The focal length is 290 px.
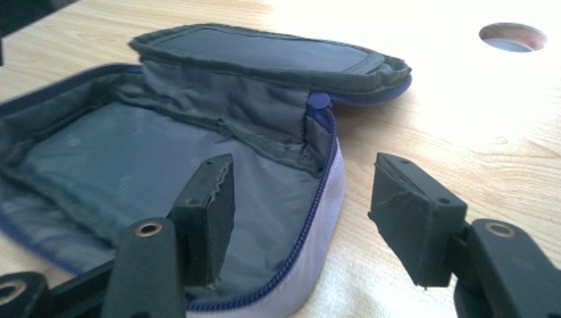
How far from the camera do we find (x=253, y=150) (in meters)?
0.18

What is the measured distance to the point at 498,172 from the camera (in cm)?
16.3

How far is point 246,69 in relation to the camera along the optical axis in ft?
0.59

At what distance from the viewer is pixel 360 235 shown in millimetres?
149

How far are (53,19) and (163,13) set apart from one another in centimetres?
17.0

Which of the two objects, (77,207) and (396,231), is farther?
(77,207)

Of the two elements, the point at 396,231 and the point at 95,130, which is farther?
the point at 95,130

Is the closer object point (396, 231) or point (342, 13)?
point (396, 231)

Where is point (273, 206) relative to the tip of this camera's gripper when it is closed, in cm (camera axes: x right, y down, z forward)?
(-1.2, 1.9, 4.3)

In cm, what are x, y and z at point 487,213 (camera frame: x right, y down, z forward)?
(10.8, 2.9, 14.8)

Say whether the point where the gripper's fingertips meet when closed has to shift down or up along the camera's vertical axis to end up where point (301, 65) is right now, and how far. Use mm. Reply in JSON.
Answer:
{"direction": "up", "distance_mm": 62}

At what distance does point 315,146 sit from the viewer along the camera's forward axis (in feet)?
0.55

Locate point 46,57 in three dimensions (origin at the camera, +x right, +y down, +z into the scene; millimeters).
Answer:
(-264, -114, 323)

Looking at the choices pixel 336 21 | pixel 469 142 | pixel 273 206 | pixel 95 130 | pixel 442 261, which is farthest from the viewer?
pixel 336 21

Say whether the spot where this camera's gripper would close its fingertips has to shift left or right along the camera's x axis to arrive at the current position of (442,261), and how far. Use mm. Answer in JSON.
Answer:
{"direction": "right", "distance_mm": 31}

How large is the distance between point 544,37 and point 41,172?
396 millimetres

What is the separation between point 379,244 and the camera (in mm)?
145

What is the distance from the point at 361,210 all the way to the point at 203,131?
0.386ft

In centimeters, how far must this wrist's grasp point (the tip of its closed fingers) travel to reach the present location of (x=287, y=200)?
4.8

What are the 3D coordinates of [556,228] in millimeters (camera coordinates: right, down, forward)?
(135, 34, 140)

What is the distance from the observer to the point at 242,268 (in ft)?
0.44

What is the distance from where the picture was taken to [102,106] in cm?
22.9

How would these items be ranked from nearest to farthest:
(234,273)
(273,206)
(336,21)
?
(234,273), (273,206), (336,21)

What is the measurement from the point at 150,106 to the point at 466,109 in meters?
0.23

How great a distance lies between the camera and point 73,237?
14.3 cm

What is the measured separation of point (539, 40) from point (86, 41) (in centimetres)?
46.0

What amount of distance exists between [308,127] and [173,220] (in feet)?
0.37
